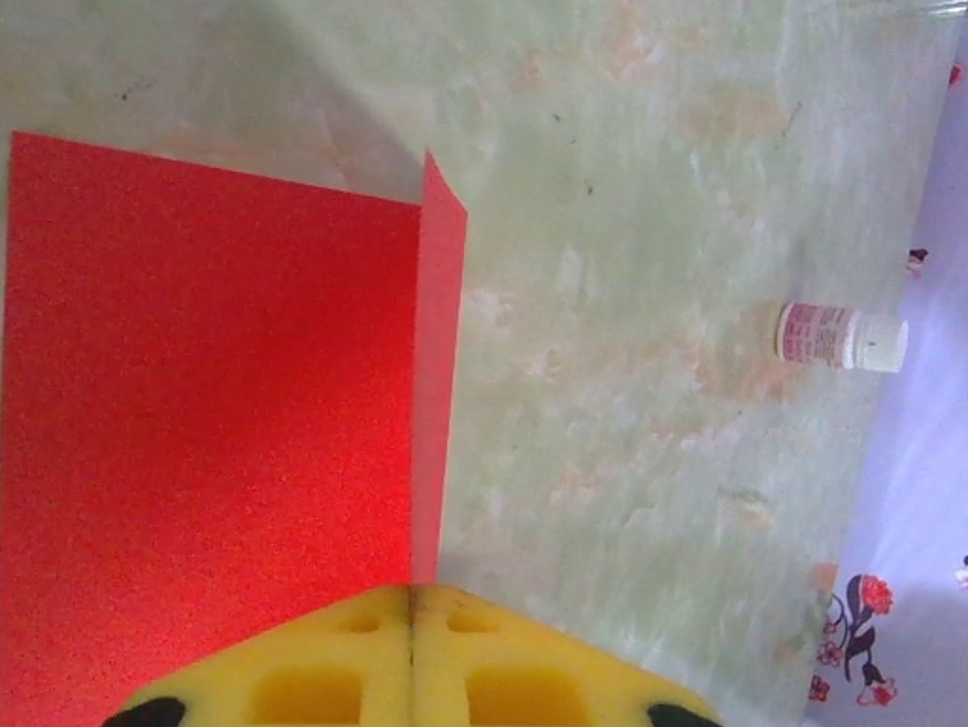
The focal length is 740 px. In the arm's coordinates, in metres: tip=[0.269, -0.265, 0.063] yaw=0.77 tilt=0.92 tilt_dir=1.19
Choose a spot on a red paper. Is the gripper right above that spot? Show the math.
Red paper: pixel (225, 333)
Going straight down, the gripper lands at: (195, 487)
Gap right in the picture: about 0.007 m
Gap up in the picture: about 0.026 m
Picture right, in the arm's axes = (cos(yaw), sin(yaw)) = (cos(0.77), sin(0.77)) = (0.718, 0.696)
Picture up, in the arm's axes = (-sin(yaw), cos(yaw)) = (-0.696, 0.718)
Move = gap right * picture right + gap up * picture up = 0.007 * (0.718, 0.696) + 0.026 * (-0.696, 0.718) = (-0.013, 0.024) m
Goal = tip + move = (0.269, -0.265) + (-0.013, 0.024) = (0.256, -0.241) m
Length of the move = sqrt((-0.013)^2 + 0.024^2) = 0.027 m
Lined up (within 0.02 m)? 0.027 >= 0.02, so no
